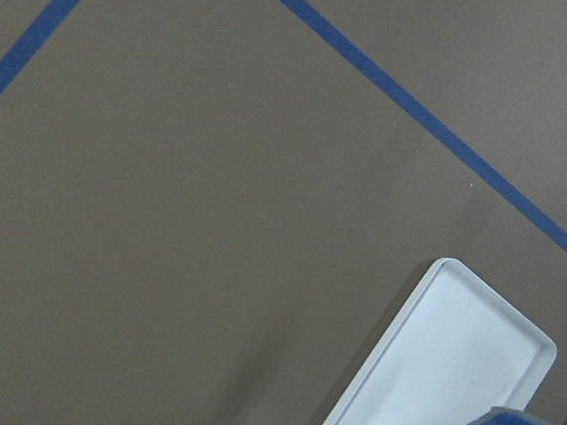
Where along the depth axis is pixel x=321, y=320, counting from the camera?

12.6 in.

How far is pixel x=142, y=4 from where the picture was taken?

11.4 in.

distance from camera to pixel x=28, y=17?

10.9 in.

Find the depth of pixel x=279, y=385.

12.4 in.

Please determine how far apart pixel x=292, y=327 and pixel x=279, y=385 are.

1.3 in.

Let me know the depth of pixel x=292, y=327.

12.4 in.

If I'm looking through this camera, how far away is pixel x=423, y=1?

12.9 in.

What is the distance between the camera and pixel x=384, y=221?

12.9 in.

